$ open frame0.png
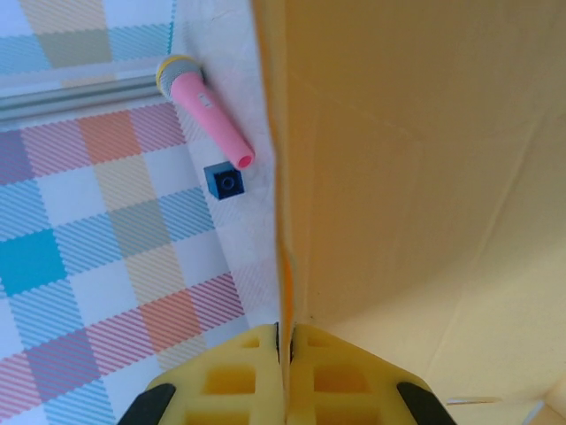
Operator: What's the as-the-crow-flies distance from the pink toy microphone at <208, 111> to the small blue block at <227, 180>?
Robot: 7.7 centimeters.
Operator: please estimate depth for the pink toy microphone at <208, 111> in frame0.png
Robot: 35.4 centimeters.
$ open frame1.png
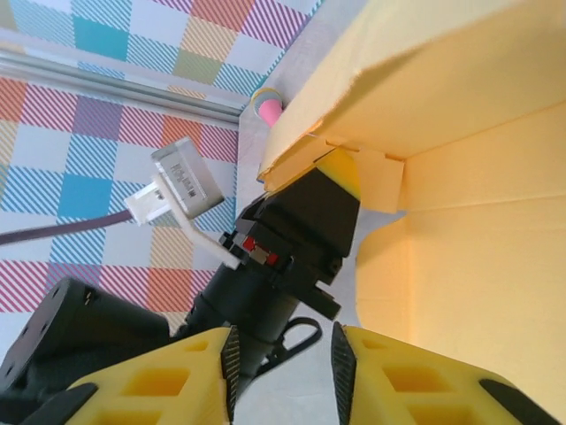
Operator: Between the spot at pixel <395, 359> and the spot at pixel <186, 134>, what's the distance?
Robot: 80.3 centimeters.
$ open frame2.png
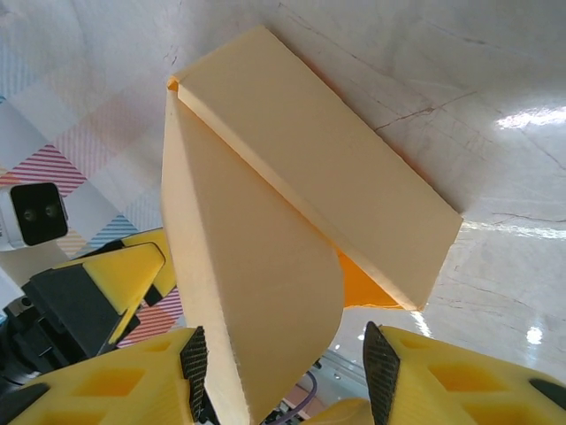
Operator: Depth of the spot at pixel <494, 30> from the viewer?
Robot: 8.1 centimeters.
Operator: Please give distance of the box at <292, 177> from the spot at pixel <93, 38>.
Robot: 18.3 centimeters.
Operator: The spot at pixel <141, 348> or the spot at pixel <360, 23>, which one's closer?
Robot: The spot at pixel <141, 348>.
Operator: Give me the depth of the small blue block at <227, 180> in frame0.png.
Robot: 38.9 centimeters.
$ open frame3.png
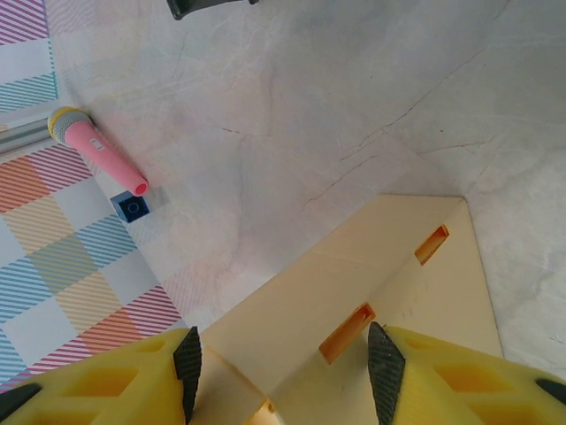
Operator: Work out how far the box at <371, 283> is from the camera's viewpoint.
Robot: 10.9 centimeters.
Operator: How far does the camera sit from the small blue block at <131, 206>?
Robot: 46.0 centimeters.
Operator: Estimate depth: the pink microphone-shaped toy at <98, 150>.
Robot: 42.1 centimeters.
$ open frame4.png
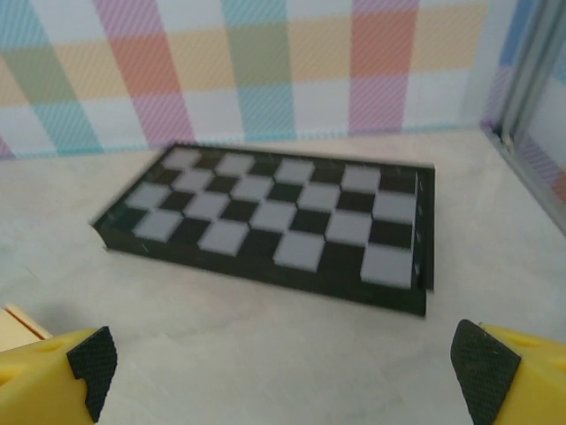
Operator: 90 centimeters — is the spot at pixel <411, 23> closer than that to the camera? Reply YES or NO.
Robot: YES.
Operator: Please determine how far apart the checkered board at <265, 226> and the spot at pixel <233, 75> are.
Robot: 28.7 centimeters.
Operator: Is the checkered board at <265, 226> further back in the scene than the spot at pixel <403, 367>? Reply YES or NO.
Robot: YES.
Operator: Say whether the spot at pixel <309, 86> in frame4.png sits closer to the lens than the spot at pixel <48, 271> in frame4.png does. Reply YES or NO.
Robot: NO.
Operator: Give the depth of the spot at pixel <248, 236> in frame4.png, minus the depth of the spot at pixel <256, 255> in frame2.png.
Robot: 24.4 centimeters.
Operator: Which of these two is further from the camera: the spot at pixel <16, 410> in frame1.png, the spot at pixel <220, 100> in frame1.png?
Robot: The spot at pixel <220, 100> in frame1.png.
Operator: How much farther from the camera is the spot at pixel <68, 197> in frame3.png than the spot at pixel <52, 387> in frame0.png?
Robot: 13.8 centimeters.
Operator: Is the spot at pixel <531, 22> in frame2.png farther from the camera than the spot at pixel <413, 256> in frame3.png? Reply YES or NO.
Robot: NO.
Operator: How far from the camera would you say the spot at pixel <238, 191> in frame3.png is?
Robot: 25.9 centimeters.
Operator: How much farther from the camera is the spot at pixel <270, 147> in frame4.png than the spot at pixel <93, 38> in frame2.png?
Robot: 35.9 centimeters.
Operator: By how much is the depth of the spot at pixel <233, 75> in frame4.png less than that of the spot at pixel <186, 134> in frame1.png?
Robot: 27.7 centimeters.
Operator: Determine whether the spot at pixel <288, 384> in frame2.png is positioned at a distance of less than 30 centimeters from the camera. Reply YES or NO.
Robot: YES.
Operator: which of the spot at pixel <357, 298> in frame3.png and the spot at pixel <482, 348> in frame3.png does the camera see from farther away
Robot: The spot at pixel <482, 348> in frame3.png.
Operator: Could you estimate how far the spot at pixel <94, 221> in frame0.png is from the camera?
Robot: 59.7 centimeters.
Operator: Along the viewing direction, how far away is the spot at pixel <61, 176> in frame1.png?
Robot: 67.0 centimeters.
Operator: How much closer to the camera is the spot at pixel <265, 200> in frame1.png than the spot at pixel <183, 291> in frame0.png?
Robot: 41.7 centimeters.
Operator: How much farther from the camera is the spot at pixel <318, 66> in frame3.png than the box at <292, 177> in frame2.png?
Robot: 4.6 centimeters.
